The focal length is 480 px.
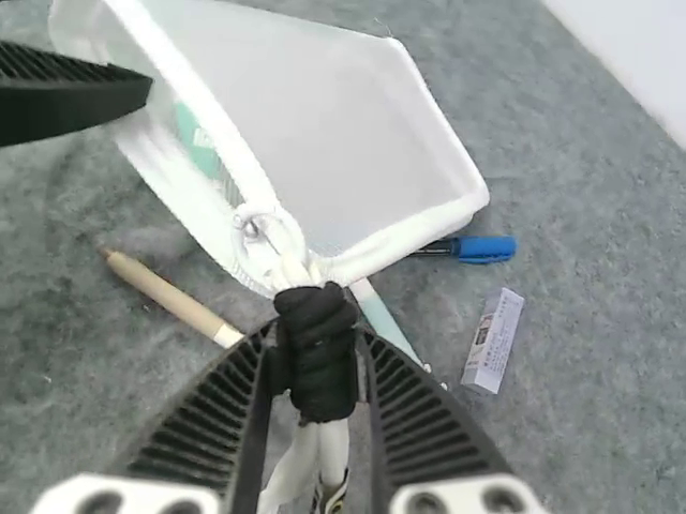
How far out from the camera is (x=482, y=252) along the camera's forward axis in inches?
11.69

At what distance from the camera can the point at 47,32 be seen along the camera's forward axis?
0.916 feet

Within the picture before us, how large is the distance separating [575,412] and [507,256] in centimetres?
10.0

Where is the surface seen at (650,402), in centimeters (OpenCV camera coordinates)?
(18.5, 9.0, 30.2)

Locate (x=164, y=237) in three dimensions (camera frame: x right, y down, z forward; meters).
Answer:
(-0.100, -0.011, 0.258)

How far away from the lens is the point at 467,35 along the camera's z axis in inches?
14.55

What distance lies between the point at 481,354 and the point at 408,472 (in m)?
0.206

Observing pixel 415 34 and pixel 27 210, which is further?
pixel 415 34

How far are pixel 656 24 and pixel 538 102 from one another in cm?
13.8

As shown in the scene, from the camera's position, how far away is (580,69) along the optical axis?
389mm

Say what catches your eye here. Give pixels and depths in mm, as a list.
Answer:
- blue pen (477, 250): 296 mm
- pale slim stick (377, 311): 268 mm
- small wrapped eraser (493, 341): 282 mm

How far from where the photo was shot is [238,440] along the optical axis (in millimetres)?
90

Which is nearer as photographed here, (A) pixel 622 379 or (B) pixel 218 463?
(B) pixel 218 463

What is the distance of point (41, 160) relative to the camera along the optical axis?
0.254 meters

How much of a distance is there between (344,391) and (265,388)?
0.080 ft

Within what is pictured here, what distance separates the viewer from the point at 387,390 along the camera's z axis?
0.105m

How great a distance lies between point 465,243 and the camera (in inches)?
11.66

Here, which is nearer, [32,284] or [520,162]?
[32,284]
